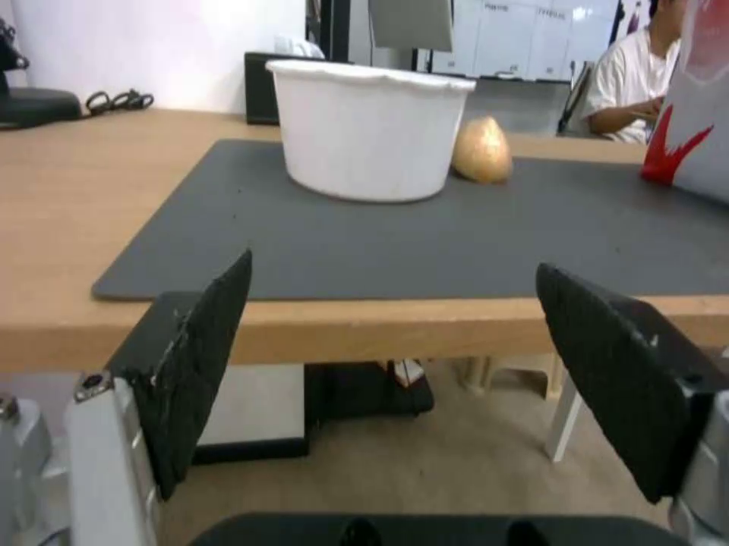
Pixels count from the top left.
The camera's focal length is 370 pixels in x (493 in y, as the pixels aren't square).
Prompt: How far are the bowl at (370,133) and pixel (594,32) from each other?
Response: 3450 millimeters.

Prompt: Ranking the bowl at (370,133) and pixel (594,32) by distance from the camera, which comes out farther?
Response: Pixel (594,32).

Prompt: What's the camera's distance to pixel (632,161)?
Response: 723 millimeters.

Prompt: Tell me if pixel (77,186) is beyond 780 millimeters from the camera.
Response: No.

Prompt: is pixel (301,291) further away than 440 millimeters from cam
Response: No.

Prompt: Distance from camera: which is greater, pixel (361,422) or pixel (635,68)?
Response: Pixel (635,68).

